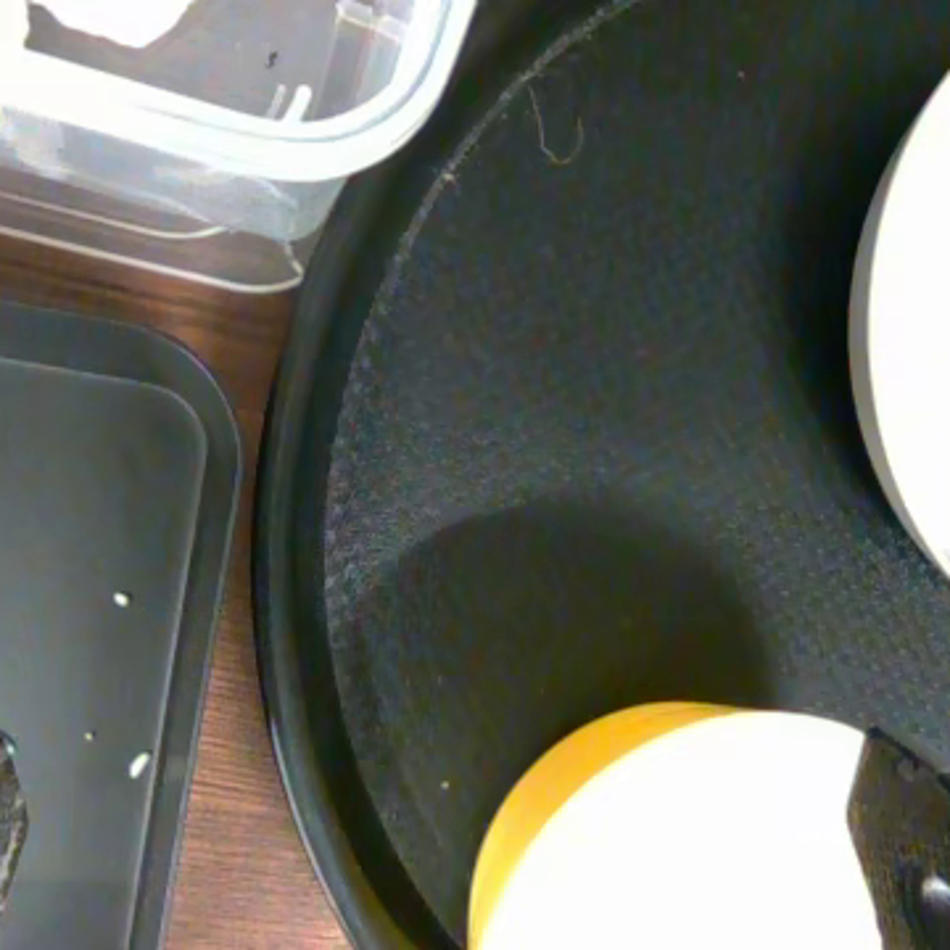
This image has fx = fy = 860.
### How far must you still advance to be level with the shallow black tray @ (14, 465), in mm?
approx. 101 millimeters

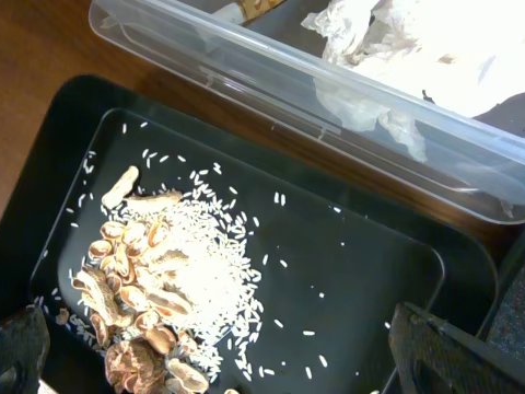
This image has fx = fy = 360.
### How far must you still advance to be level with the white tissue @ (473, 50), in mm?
approx. 121 millimeters

